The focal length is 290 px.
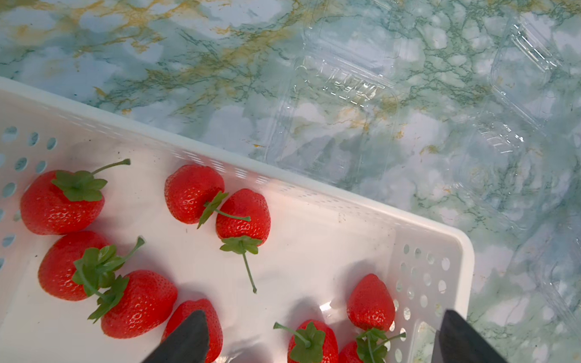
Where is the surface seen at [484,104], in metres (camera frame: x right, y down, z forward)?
(0.212, -0.079, 0.292)

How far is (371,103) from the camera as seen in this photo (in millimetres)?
268

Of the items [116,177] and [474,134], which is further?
[474,134]

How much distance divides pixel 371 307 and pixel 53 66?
0.296 m

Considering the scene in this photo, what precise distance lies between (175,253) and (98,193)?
66 mm

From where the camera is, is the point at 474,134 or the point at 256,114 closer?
the point at 256,114

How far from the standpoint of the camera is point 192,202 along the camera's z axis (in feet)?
0.678

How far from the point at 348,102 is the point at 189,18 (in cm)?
15.2

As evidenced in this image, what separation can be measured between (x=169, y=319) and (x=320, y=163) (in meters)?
0.163

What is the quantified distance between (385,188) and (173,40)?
22.0cm

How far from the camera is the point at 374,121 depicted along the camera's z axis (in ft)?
0.877

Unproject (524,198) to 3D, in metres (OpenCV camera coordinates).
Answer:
(0.260, 0.018, 0.297)

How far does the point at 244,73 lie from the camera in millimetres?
248

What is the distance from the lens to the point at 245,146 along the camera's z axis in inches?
9.72

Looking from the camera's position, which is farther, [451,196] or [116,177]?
[451,196]

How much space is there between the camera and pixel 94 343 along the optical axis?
226 millimetres

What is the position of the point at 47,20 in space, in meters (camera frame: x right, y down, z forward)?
(-0.178, -0.112, 0.225)

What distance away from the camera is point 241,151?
24.6 centimetres

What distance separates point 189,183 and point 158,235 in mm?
54

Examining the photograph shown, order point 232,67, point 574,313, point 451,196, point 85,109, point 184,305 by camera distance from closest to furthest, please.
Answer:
1. point 85,109
2. point 184,305
3. point 232,67
4. point 451,196
5. point 574,313

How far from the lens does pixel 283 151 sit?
0.252m

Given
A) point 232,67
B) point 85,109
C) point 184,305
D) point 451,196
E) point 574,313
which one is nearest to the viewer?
point 85,109

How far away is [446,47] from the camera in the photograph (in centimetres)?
28.5
